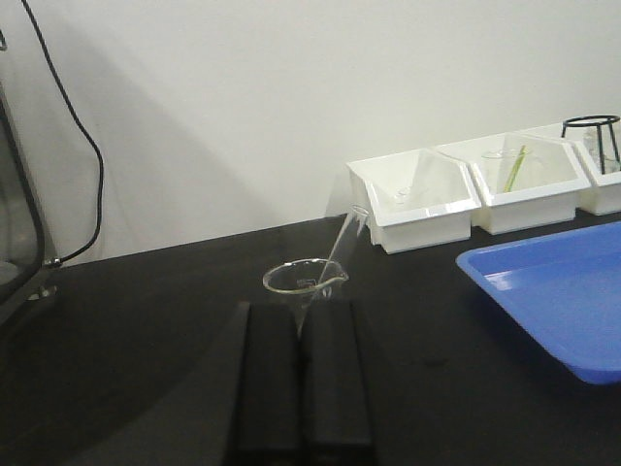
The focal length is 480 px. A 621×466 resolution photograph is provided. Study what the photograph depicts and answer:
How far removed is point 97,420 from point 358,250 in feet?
1.430

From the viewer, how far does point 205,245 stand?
0.935 metres

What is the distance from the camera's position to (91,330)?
0.656 m

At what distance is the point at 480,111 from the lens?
3.106 feet

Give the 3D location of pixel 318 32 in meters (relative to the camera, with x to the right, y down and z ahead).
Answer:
(0.030, -0.337, 0.889)

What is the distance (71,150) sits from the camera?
35.83 inches

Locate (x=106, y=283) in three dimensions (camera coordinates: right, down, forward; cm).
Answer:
(-33.6, 12.0, 82.1)

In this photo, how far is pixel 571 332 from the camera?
462 mm

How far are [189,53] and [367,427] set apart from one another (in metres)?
0.901

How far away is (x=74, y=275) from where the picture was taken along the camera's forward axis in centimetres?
89.9

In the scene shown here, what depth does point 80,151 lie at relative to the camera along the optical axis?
91.2cm

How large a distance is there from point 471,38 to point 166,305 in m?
0.728

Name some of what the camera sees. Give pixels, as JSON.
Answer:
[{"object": "beaker", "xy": [303, 280]}]

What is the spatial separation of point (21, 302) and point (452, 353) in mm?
625

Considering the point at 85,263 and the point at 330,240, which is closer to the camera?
the point at 330,240

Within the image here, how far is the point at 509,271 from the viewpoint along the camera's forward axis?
59.5cm

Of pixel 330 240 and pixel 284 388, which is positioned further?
pixel 330 240

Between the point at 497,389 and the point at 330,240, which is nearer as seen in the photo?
the point at 497,389
